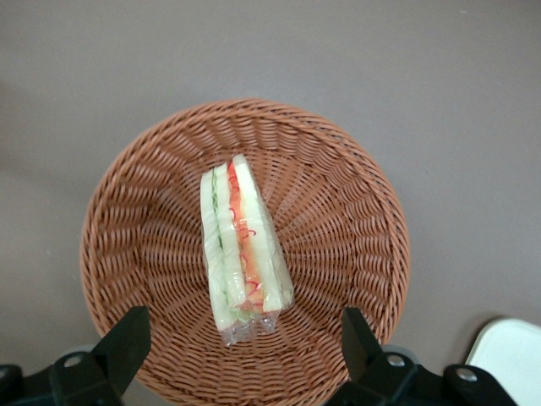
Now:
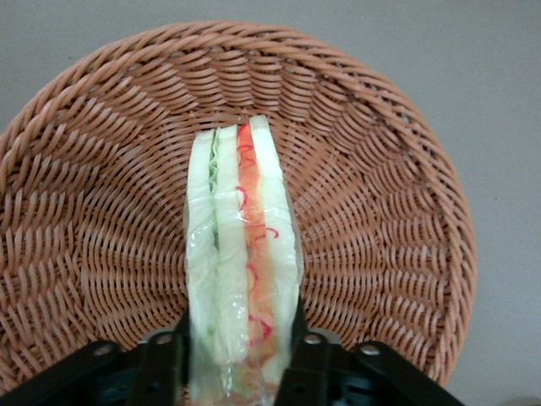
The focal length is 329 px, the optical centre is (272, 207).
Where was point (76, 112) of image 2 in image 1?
[130, 176]
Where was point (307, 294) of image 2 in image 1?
[302, 265]
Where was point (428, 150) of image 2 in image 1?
[357, 155]
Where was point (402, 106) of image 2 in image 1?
[334, 131]
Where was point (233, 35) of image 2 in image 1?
[217, 110]
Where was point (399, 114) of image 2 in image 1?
[333, 135]
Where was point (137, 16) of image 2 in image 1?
[152, 101]
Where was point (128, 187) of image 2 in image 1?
[168, 216]
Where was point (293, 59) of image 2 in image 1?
[257, 116]
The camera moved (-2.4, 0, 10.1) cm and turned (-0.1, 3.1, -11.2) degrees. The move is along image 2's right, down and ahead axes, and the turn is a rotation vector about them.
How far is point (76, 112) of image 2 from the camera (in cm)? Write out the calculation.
In image 1: (130, 176)
Lens distortion: small
Corrected for the turn = (130, 176) rotated by (0.1, -3.1, 11.2) degrees = (118, 145)
Disparity in x = 118 − 76 = 42 px
Pixels from centre = 118 − 272 = -154 px
Depth = (focal length × move right − pixels from centre × move ahead) / disparity = (329 × (-2.4) − (-154) × 10.1) / 42 = (-789.6 − (-1555.4)) / 42 = 765.8 / 42 = 18.2 cm
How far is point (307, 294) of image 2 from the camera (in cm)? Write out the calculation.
In image 1: (302, 265)
Lens distortion: small
Corrected for the turn = (302, 265) rotated by (0.1, -3.1, 11.2) degrees = (272, 267)
Disparity in x = 272 − 307 = -35 px
Pixels from centre = 272 − 272 = 0 px
Depth = (focal length × move right − pixels from centre × move ahead) / disparity = (329 × (-2.4) − 0 × 10.1) / (-35) = (-789.6 − 0) / (-35) = -789.6 / (-35) = 22.6 cm
